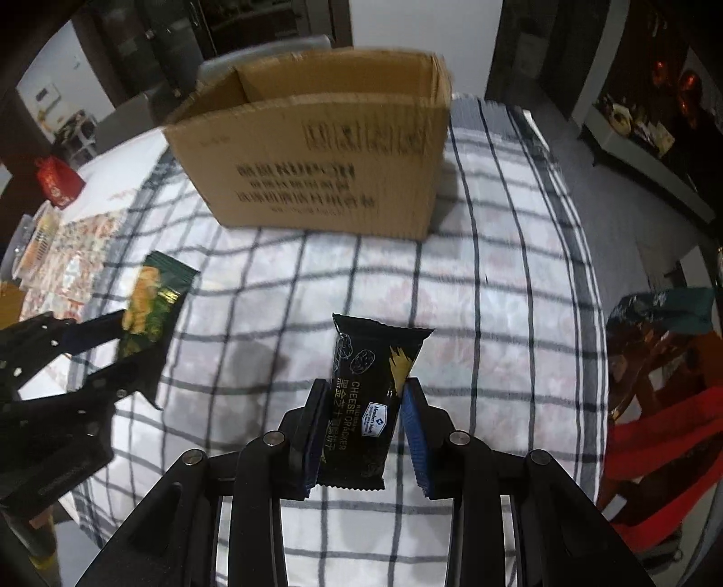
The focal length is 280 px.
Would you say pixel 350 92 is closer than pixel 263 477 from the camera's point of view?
No

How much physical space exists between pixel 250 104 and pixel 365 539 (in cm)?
48.0

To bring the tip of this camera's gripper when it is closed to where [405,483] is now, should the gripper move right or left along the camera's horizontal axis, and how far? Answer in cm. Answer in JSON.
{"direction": "right", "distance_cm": 3.1}

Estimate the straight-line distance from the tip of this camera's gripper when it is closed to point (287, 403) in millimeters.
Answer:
124

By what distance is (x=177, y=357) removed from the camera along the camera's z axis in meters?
0.241

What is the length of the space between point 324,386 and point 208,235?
0.282m

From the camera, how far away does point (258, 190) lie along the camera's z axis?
222 millimetres

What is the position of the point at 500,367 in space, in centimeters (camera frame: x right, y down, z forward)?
(12.0, 5.0, 22.3)

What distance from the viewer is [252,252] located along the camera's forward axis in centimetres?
27.8

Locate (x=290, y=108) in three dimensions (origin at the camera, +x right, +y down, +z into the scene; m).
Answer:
(-0.048, -0.131, 0.140)

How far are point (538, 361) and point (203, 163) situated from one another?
0.353m

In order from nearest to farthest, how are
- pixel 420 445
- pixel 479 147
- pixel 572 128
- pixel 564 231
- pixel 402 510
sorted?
pixel 420 445, pixel 402 510, pixel 564 231, pixel 479 147, pixel 572 128

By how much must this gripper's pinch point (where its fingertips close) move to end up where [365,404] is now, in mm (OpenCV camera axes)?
(-1, 3, -15)

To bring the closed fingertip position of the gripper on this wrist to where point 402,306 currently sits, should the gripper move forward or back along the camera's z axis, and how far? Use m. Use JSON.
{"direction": "forward", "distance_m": 0.119}

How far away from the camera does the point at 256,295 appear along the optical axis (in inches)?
10.23

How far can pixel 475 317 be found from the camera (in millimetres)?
241

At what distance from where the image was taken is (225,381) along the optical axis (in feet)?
0.759

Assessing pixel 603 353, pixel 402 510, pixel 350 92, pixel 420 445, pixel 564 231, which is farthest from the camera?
pixel 564 231

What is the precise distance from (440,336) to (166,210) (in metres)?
0.413

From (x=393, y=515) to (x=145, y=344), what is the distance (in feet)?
0.724

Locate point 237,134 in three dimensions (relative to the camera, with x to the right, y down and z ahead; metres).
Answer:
(-0.096, -0.132, 0.161)

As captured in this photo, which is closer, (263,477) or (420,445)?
(263,477)

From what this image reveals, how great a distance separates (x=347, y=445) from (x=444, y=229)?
235 mm

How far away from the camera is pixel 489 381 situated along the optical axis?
220 mm

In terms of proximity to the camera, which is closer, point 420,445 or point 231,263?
point 420,445

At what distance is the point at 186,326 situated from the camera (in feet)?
0.829

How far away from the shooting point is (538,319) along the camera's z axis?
0.235 metres
